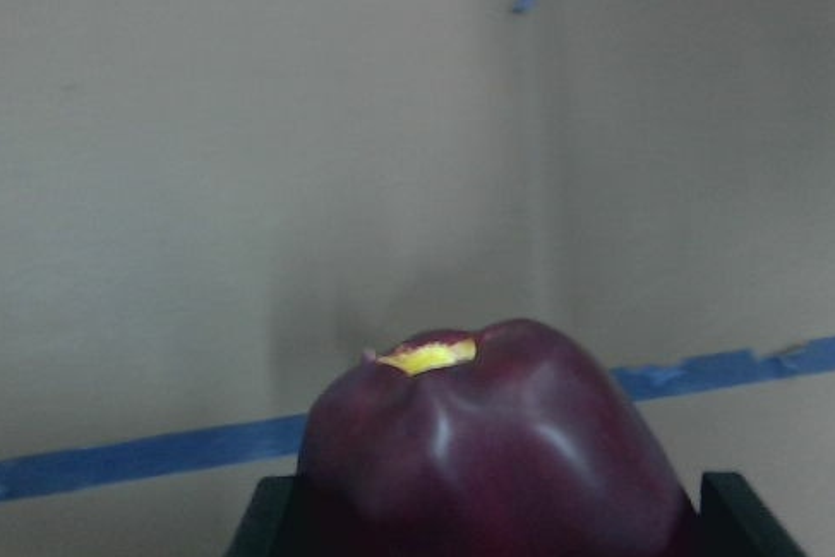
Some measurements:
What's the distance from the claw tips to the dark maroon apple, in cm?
3.2 centimeters
